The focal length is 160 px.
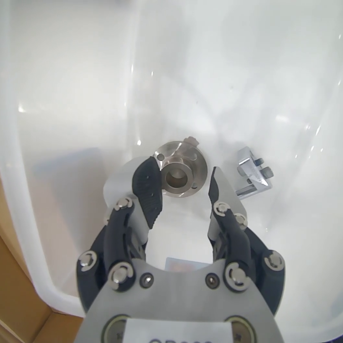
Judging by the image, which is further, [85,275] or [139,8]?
[139,8]

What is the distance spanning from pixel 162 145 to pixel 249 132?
0.263ft

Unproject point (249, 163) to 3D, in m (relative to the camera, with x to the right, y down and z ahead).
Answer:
(0.069, -0.007, 0.136)

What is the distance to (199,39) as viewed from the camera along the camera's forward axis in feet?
0.378

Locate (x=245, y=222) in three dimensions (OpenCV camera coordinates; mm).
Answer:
(42, 29, 87)

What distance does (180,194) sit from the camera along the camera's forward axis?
146 mm

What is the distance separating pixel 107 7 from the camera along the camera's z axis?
0.344 ft

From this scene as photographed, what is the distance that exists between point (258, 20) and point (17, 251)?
400 mm

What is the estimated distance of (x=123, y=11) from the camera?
110mm

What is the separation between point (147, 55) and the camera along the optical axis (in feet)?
0.398

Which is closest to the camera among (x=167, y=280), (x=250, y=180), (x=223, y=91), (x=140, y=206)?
(x=167, y=280)

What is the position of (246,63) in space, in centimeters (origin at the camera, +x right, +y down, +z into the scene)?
(5.9, -8.6, 11.9)

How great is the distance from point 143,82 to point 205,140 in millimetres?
73

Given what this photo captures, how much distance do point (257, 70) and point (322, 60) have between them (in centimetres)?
5.4

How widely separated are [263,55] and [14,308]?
471 mm

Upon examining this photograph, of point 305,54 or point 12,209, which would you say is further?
point 305,54

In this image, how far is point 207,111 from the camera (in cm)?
13.5

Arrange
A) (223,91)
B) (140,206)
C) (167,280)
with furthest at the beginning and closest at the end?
1. (223,91)
2. (140,206)
3. (167,280)

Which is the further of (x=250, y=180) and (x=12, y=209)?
(x=250, y=180)

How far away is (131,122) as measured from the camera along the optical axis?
142 mm

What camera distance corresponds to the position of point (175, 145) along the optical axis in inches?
5.66

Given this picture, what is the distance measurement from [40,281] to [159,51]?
0.568 ft

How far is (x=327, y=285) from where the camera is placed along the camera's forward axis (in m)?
0.203
